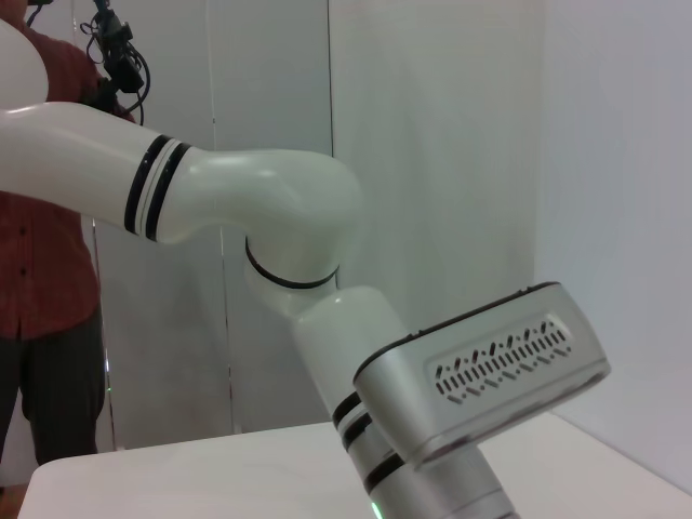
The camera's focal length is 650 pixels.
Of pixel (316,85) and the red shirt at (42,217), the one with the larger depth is pixel (316,85).
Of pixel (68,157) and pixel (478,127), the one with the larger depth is pixel (478,127).
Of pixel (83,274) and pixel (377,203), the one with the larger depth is pixel (377,203).
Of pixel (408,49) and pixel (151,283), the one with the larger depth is pixel (151,283).
